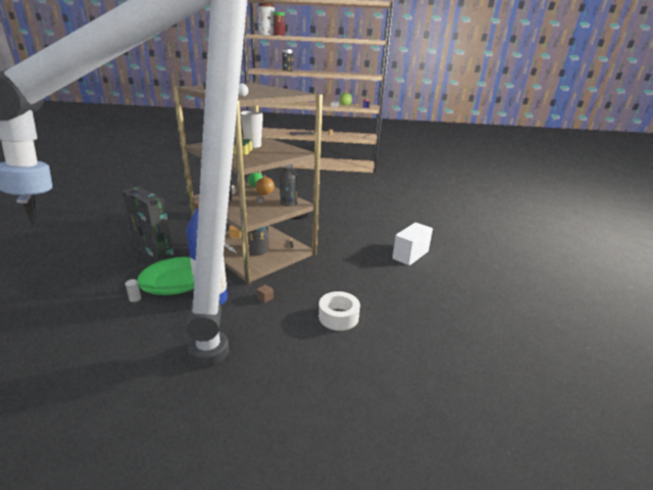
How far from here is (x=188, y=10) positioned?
1.937 ft

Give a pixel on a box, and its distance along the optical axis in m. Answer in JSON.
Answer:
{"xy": [411, 243], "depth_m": 1.315}

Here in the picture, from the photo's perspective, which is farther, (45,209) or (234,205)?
(45,209)

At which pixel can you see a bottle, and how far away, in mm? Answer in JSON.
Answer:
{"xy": [288, 187], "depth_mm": 1248}

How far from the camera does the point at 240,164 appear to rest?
1.02 metres

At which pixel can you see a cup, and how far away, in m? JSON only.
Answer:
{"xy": [252, 127], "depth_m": 1.218}

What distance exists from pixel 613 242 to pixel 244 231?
153.3cm

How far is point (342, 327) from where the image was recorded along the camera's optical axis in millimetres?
1027

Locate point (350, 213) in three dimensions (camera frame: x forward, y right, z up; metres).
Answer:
(1.744, 0.111, 0.144)

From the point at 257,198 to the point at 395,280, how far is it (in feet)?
1.79

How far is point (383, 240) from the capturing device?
4.985ft

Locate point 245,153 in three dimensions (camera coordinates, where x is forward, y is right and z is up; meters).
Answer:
(1.163, -0.250, 0.282)

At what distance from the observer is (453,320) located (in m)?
1.09

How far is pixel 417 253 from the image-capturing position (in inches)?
54.34

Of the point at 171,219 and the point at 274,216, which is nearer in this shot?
the point at 274,216

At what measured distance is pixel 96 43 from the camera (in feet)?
1.92

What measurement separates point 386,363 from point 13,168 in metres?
0.85

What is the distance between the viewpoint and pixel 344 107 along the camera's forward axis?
218.4cm

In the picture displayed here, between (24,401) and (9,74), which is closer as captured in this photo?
(9,74)

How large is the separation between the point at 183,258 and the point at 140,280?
0.16 metres
